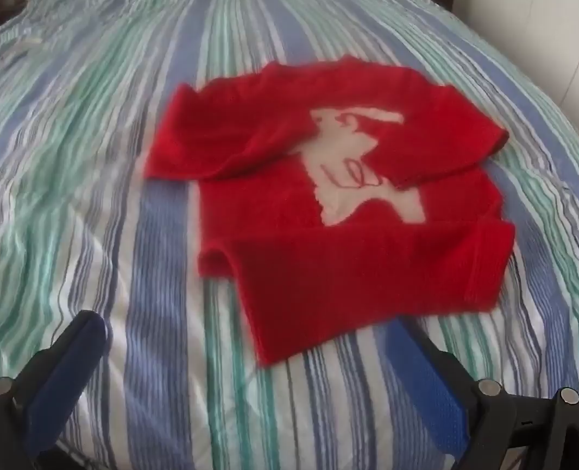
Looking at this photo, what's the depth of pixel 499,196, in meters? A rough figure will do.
0.31 meters
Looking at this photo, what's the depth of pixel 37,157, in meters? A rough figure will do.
0.40 meters
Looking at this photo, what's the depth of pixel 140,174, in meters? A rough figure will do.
0.36 meters
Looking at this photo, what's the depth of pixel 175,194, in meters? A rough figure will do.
0.34 meters
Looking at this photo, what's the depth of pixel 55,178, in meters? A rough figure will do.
0.36 meters
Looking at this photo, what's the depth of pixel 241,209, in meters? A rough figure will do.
0.32 meters
